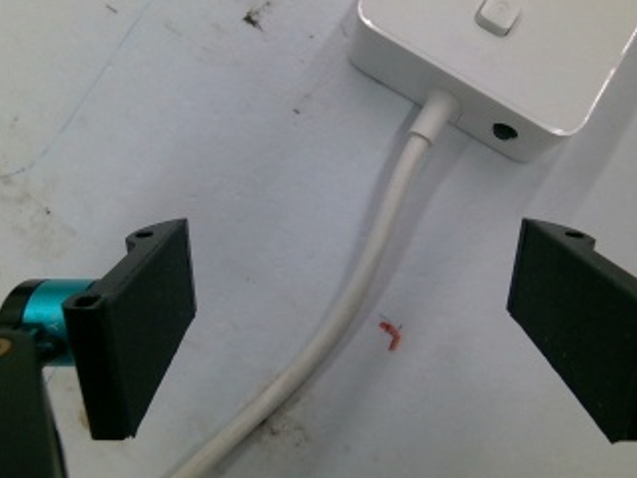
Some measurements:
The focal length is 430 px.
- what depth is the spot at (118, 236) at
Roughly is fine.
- It's 17 centimeters away.
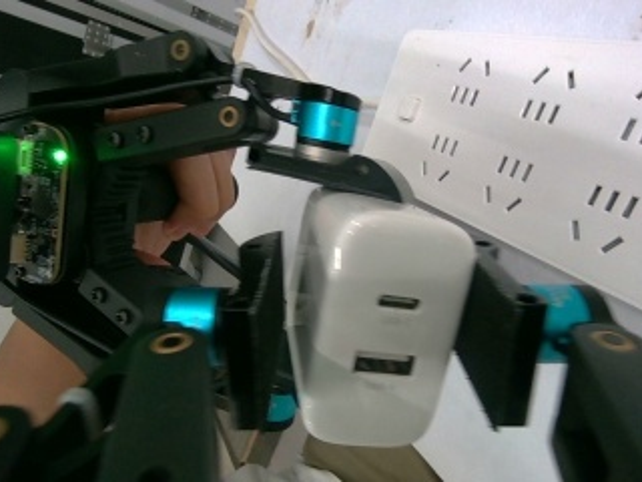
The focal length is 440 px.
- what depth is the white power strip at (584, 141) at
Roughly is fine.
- It's 17 centimeters away.
